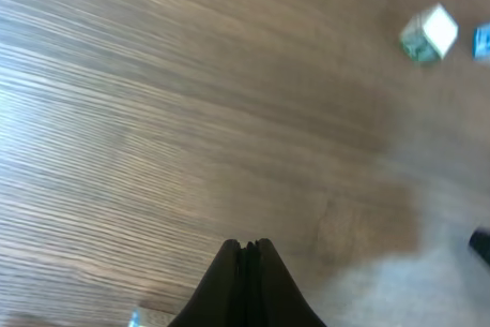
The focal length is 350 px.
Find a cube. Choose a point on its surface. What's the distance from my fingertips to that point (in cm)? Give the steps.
Where the fingertips would meet: at (246, 257), depth ≈ 9.5 cm
Cube: at (428, 35), depth ≈ 28.2 cm
Ahead = object depth - fingertip depth = 28.2 - 9.5 = 18.7 cm
Right of the fingertips ≈ 14.7 cm
Down from the fingertips ≈ -11.4 cm
Distance = √(ahead² + right² + down²) = √(18.7² + 14.7² + (-11.4)²) = 26.4 cm
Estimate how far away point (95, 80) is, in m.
0.226
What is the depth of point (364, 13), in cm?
29.5
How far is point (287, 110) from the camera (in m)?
0.269
